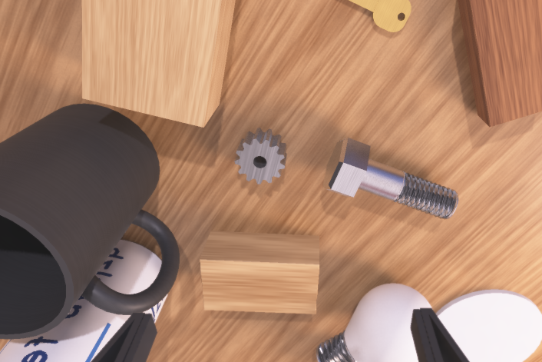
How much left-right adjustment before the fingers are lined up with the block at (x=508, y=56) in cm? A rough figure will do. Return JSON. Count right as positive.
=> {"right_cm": 11}
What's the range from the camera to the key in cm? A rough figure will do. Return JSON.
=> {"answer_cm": 22}
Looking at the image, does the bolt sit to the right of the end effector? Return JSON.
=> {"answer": true}
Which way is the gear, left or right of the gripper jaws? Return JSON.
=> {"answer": "left"}
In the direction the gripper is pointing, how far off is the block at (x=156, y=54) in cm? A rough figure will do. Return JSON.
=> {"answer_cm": 11}
